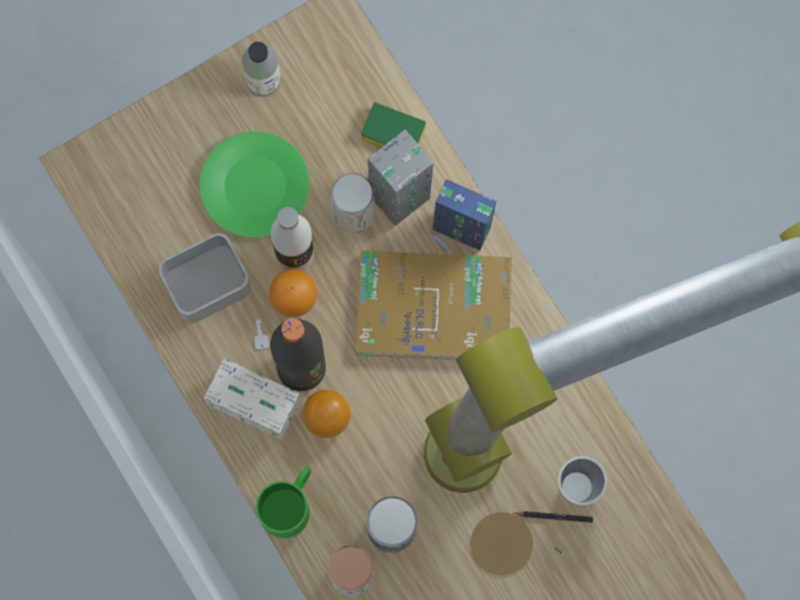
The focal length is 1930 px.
> Give the 3D distance separating the box near (252, 399) and the can near (351, 570). In m, please. Digits only.
0.30
> Which is at a greater distance from the camera, the box near (252, 399) or the spot at pixel (561, 182)?
spot at pixel (561, 182)
> Are the camera and the spot at pixel (400, 179) separated by more than 2 meters?
yes
> Does the spot at pixel (495, 292) lie farther from the camera than the spot at pixel (710, 42)?
no
> Say the depth of the can near (351, 570). In m, please. Digits only.
2.78
> Kindly provide the distance between the spot at pixel (345, 107) and the pencil near (555, 516). In m, please. Digits only.
0.72
> Tell me how far into the scene the pencil near (555, 516) sits, measured from the camera. In m, please. Digits only.
2.91
> Guess how far the spot at pixel (378, 351) is from the lens. In m, please. Digits only.
2.94
